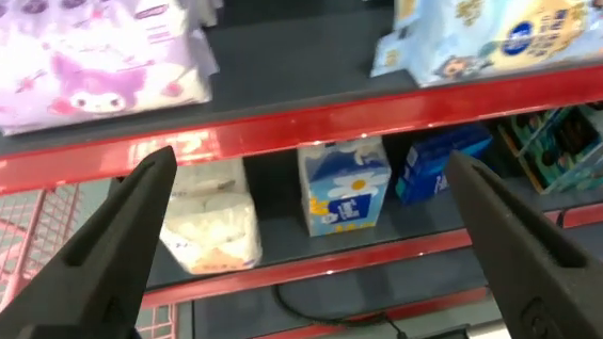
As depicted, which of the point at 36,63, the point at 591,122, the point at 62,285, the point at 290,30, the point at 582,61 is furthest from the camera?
the point at 591,122

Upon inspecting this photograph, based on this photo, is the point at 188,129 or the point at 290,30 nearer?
the point at 188,129

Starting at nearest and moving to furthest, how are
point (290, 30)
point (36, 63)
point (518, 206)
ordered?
point (518, 206) < point (36, 63) < point (290, 30)

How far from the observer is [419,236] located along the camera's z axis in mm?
728

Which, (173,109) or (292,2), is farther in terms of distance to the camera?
(292,2)

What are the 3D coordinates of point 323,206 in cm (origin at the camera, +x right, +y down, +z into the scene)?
(3.7, 6.7, 62.9)

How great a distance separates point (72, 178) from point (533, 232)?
0.378 metres

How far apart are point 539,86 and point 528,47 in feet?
0.237

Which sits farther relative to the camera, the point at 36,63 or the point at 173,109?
the point at 173,109

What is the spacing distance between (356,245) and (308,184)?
0.220 m

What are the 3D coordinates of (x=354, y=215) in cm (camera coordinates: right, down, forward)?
(10.0, 9.1, 68.3)

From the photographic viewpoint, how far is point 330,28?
41.9cm

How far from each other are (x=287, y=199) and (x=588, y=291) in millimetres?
695

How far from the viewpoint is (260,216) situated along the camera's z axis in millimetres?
748

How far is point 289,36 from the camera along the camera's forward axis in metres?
0.411

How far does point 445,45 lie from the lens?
1.032ft

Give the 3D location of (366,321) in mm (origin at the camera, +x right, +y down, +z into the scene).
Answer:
(190, 454, 1040)

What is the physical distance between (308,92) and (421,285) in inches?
36.35

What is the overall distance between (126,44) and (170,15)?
42 mm

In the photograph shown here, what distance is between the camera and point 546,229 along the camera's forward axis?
0.097 metres

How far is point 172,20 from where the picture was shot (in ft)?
0.901

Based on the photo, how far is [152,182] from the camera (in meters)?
0.102

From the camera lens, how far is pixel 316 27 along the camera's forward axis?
1.380 feet
